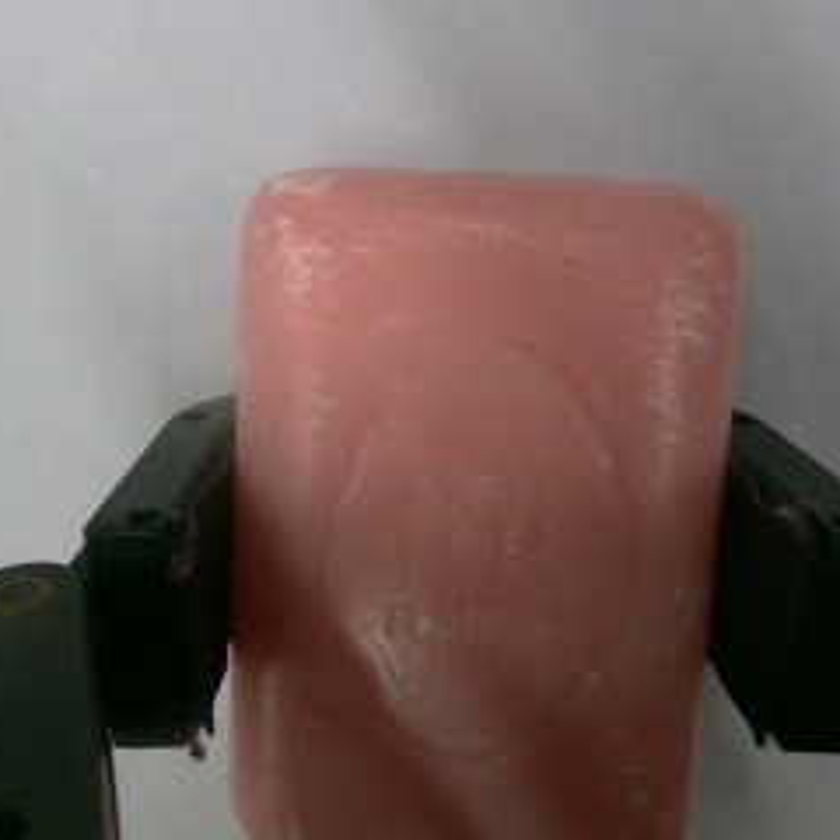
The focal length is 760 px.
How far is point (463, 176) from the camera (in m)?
0.072
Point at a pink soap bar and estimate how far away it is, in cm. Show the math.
Position in the image: (491, 313)
Edges: (235, 502), (715, 516)
Size in pixels = sqrt((715 - 235)^2 + (516 - 502)^2) = 480 px
Physical size ≈ 4.6 cm
Depth = focal length * physical size / size in pixels = 760 * 4.6 / 480 = 7.3 cm
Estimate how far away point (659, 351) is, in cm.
6.8
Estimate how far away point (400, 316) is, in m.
0.069
